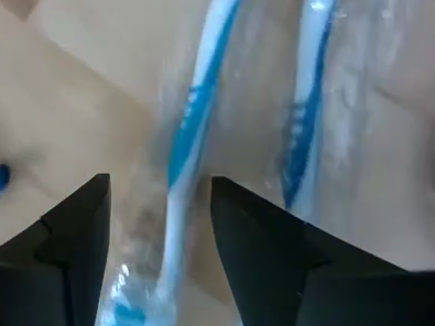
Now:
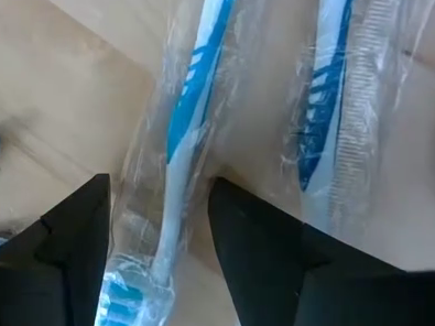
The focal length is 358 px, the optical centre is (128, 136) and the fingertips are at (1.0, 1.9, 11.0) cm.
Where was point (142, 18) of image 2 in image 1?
[142, 62]
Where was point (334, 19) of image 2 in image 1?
[310, 58]
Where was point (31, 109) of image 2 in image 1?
[40, 144]
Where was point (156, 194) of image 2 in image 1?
[158, 220]
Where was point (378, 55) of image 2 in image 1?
[349, 91]
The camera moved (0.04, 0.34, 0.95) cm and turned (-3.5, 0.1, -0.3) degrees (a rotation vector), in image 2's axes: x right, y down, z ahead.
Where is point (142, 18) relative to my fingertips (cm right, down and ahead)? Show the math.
Match in image 1: (142, 62)
Lens distortion: small
Without the rotation = (142, 62) rotated by (3.5, -0.1, 0.3) degrees = (142, 39)
Shift in y = 39 - 18 = 21 px
Pixels from centre = 39 - 136 = -97 px
Depth = (focal length * move down - pixels from centre * move ahead) / shift = (358 * 0.34 - (-97) * 0.95) / 21 = (121.72 - (-92.15)) / 21 = 213.87 / 21 = 10.2 cm
Right of the camera = (x - centre x) * depth / focal length = (142 - 128) * 10.2 / 358 = 0.4 cm
Down from the camera = (y - centre y) * depth / focal length = (18 - 136) * 10.2 / 358 = -3.4 cm
Offset = (right, down, depth) - fingertips = (0.4, -3.4, 10.2) - (1.0, 1.9, 11.0) = (-0.6, -5.3, -0.8) cm
If I closed now, would that point be between the fingertips? no
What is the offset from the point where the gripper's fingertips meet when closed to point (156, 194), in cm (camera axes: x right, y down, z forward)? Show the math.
Match in image 1: (158, 220)
Lens distortion: small
Without the rotation = (158, 220) rotated by (3.5, -0.1, 0.3) degrees = (157, 197)
Shift in y = 197 - 194 = 3 px, too small to triangulate
Estimated depth ~ 10.9 cm
Right of the camera = (x - centre x) * depth / focal length = (156 - 128) * 10.9 / 358 = 0.9 cm
Down from the camera = (y - centre y) * depth / focal length = (194 - 136) * 10.9 / 358 = 1.8 cm
Offset = (right, down, depth) - fingertips = (0.9, 1.8, 10.9) - (1.0, 1.9, 11.0) = (-0.1, -0.1, -0.1) cm
If I closed now, would that point be between the fingertips? yes
